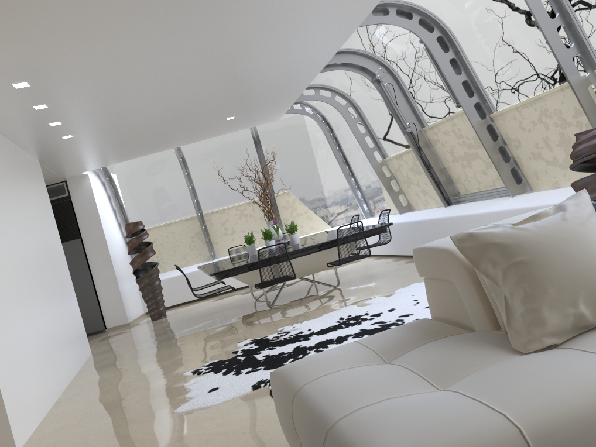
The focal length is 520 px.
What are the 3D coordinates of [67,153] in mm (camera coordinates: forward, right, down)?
(7526, -3342, -1015)

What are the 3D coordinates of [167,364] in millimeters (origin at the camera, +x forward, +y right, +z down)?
(5517, -1390, 1496)

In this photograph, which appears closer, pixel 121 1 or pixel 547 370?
pixel 547 370

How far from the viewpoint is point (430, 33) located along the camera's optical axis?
6005 millimetres

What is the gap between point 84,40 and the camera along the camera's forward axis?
13.1 feet

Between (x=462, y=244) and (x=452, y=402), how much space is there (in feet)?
2.48

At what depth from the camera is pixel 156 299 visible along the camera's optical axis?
9343mm

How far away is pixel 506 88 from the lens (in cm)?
573

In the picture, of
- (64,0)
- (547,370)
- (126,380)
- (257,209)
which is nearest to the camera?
(547,370)

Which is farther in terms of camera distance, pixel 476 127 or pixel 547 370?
pixel 476 127

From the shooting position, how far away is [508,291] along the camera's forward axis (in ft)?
6.59

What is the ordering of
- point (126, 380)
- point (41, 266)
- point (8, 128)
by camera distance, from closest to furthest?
point (126, 380) → point (8, 128) → point (41, 266)

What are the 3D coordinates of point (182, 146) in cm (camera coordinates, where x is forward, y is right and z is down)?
(1025, -227, -152)

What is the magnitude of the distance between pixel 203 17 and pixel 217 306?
19.0ft

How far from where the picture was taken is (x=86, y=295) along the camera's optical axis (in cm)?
959

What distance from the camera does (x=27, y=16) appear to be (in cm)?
343

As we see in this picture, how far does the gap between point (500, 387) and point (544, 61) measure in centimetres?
444

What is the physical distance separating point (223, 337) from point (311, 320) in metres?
1.17

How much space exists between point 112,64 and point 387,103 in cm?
413

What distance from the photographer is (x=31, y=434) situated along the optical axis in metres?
4.24

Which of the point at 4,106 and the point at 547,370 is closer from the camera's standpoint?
the point at 547,370

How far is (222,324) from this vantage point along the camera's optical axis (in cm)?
709

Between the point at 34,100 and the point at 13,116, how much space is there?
48 centimetres
